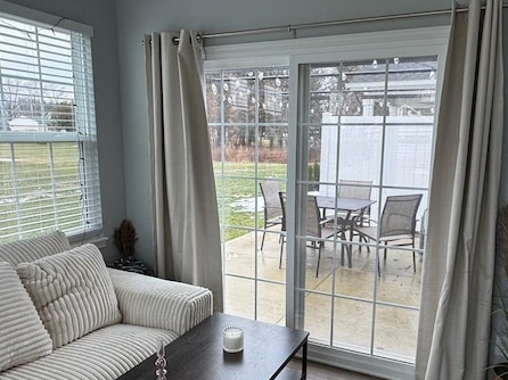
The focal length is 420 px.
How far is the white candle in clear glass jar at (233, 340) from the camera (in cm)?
203.5
